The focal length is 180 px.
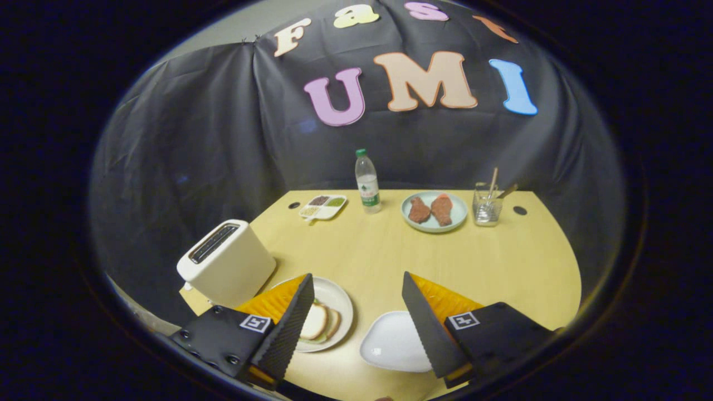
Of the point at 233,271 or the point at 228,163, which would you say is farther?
the point at 228,163

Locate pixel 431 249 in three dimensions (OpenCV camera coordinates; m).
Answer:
(0.176, 0.119, 0.423)

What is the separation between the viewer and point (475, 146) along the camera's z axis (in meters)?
0.585

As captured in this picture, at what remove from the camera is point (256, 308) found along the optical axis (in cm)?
7.9

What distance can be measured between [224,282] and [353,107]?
2.674 ft

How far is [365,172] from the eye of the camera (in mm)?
537

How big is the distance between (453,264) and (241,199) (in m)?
0.973

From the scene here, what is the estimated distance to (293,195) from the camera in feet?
2.847

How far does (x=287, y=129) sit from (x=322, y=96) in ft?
0.897

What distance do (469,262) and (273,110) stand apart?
3.640 feet

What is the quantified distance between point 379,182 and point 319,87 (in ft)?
1.970

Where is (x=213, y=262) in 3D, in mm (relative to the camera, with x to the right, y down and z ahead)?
(-292, 122, 253)

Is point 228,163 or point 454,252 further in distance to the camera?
point 228,163

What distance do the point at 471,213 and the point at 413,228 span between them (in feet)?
0.687

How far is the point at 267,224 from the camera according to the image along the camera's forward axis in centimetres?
65.1

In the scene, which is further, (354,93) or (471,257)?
(354,93)

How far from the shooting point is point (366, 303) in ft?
1.056

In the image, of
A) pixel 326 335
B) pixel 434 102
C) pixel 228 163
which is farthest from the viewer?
pixel 228 163

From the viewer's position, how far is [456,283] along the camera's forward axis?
0.319 m

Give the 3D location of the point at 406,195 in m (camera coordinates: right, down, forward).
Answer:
(0.170, -0.055, 0.682)

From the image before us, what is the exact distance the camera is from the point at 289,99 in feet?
2.309

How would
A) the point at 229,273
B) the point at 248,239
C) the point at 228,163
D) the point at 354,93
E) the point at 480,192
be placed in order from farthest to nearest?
the point at 228,163 > the point at 354,93 > the point at 480,192 > the point at 248,239 > the point at 229,273

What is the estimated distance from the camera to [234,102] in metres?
0.614
